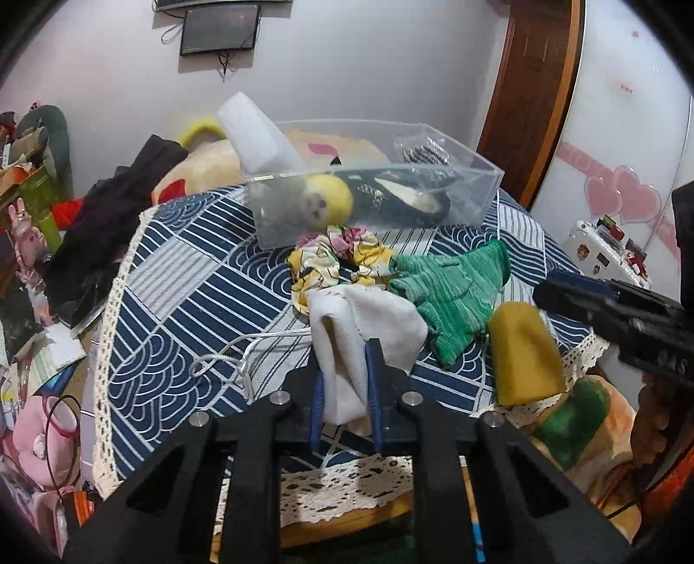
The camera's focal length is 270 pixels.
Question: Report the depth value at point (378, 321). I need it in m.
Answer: 0.129 meters.

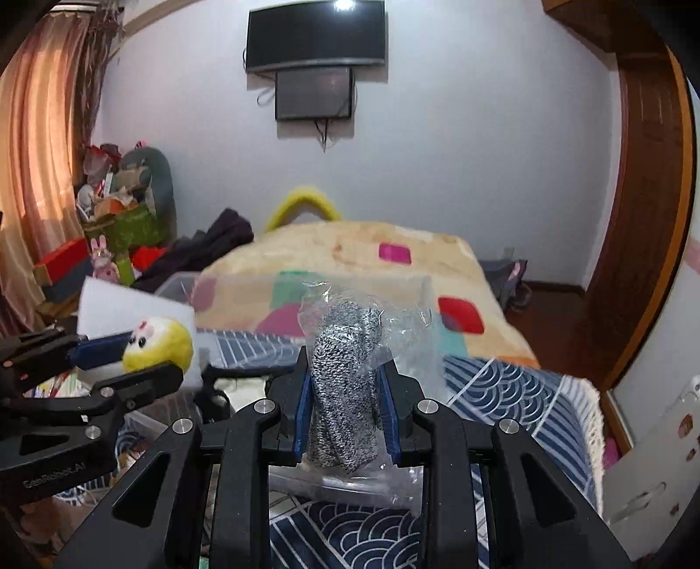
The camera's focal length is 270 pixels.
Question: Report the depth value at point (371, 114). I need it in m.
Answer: 1.171 meters.

